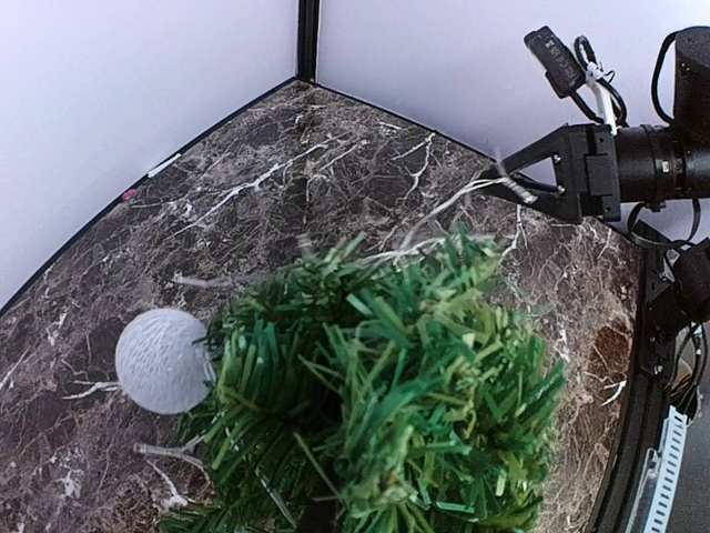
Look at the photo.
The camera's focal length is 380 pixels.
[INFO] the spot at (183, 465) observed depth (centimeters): 29.7
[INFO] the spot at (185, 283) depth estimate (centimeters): 40.8
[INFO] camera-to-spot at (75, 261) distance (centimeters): 41.0
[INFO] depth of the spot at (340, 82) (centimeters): 73.6
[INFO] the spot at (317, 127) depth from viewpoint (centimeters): 59.2
